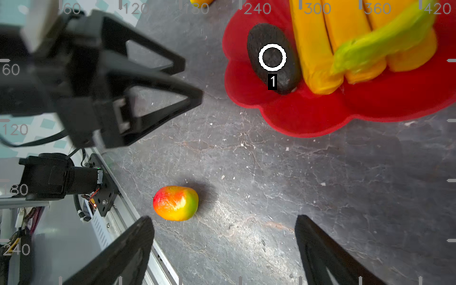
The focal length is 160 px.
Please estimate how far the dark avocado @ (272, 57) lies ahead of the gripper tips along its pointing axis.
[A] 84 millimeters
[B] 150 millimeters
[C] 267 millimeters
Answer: [B]
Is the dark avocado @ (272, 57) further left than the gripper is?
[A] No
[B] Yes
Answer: [A]
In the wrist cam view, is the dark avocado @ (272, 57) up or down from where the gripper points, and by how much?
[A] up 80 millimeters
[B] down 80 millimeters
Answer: [A]
